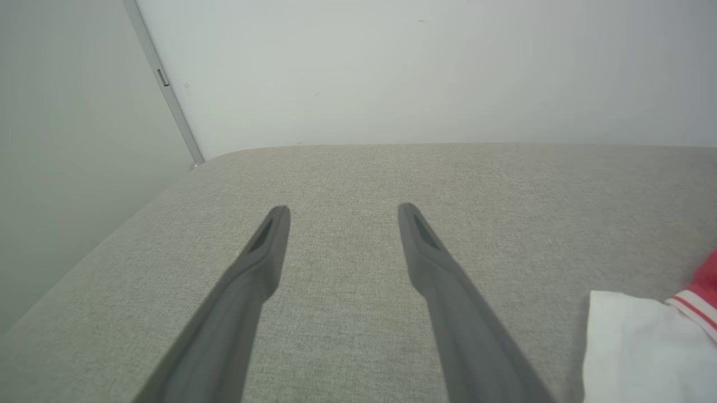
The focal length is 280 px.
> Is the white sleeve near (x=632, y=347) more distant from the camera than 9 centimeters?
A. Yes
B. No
A
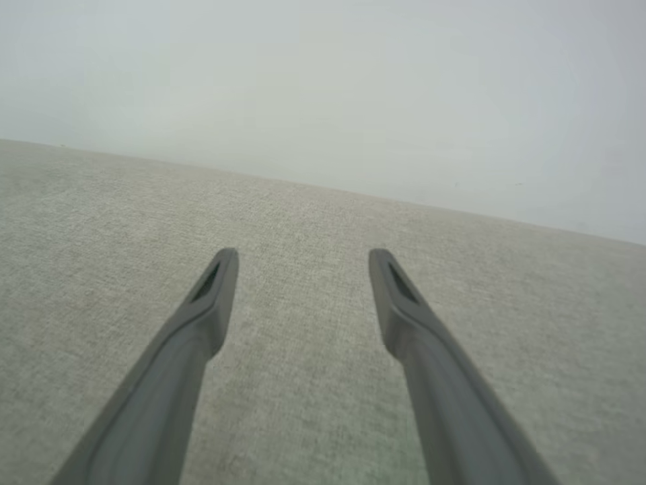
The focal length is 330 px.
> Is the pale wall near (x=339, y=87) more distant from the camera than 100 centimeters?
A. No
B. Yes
A
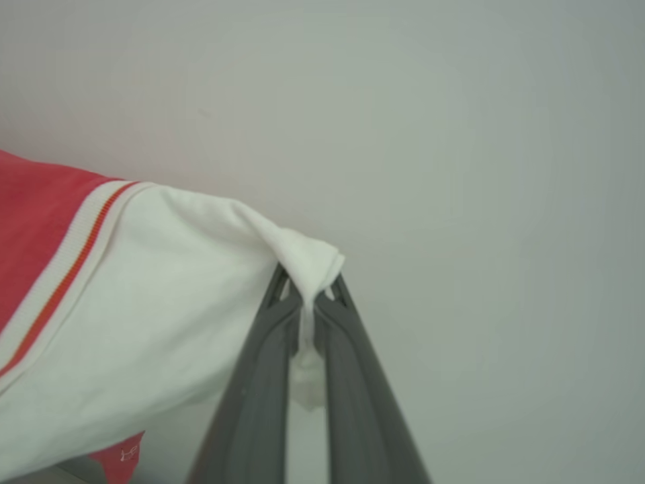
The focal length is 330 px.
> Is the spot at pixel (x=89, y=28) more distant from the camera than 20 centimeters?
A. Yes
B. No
A
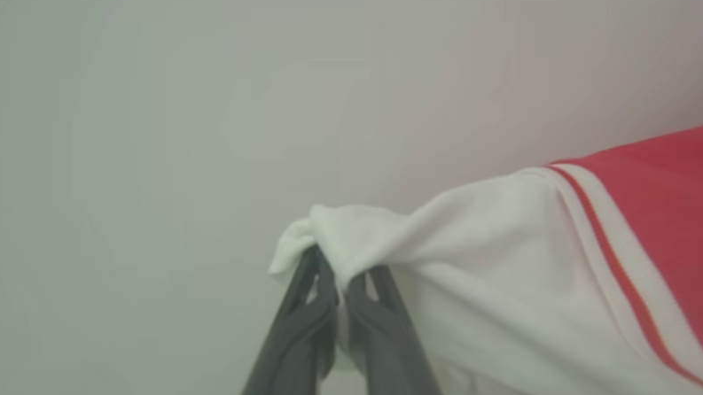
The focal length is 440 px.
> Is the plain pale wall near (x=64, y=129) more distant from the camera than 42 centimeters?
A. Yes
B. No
B
